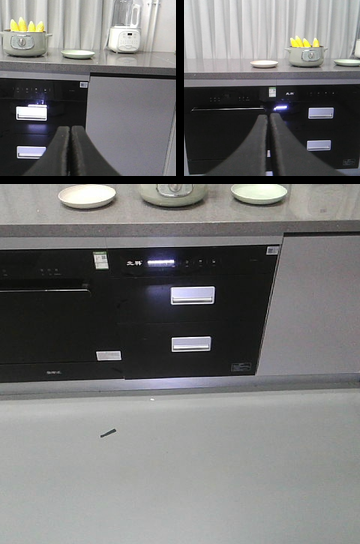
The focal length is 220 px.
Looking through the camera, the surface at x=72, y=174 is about 75 millimetres away.
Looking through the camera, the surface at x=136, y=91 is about 1180 millimetres away.
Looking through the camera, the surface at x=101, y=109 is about 1198 millimetres away.
